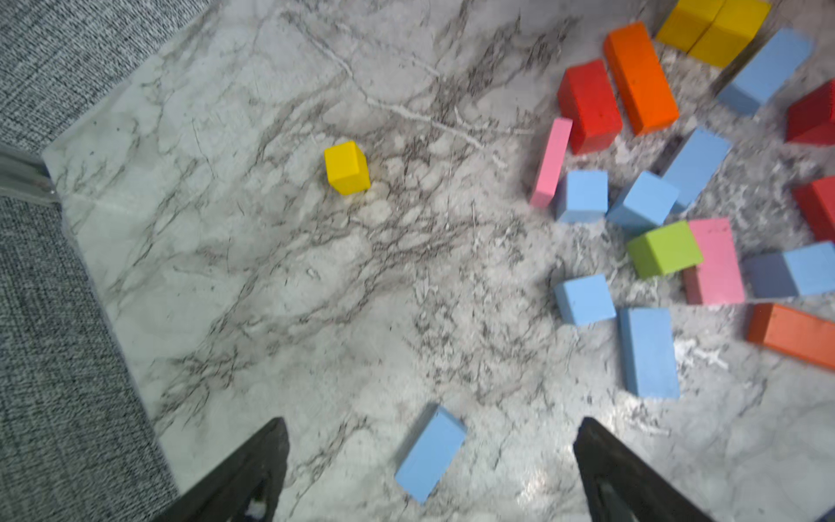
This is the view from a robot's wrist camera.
If the red block at column 584, row 95 were nudged slightly to the right from the camera's view, would the red block at column 584, row 95 and the yellow cube at column 346, row 165 end up closer together or further apart?
=> further apart
Suppose a tracker confused the two and placed the yellow cube at column 346, row 165 at the red block at column 584, row 95's location. In the image, is its error toward the right or left?
=> right
